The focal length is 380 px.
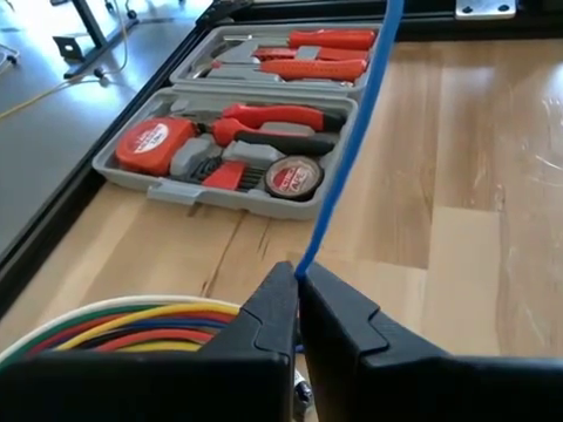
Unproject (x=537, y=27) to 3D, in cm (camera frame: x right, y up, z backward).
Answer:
(23.3, 16.8, -36.4)

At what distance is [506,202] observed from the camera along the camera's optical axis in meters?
0.26

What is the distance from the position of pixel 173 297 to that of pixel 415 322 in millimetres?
143

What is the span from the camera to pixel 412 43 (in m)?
0.40

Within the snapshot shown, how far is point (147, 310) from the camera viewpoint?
8.91 inches

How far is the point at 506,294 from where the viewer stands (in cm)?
21.8

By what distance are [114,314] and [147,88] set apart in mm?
253

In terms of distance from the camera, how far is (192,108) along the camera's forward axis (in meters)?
0.35

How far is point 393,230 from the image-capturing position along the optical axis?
25.5 cm

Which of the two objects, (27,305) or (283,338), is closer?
(283,338)

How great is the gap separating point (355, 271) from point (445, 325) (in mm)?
57

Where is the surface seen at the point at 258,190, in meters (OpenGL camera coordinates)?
(-0.017, 0.015, -0.272)

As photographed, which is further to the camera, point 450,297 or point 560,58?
point 560,58

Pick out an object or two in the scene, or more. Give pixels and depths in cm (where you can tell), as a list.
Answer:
- open grey tool case (249,130): 30.8 cm
- cord (310,251)

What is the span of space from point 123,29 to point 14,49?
948 mm

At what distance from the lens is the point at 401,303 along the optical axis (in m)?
0.22

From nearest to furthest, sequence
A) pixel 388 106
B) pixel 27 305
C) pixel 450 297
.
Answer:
pixel 450 297 → pixel 27 305 → pixel 388 106

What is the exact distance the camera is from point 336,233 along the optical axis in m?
0.26
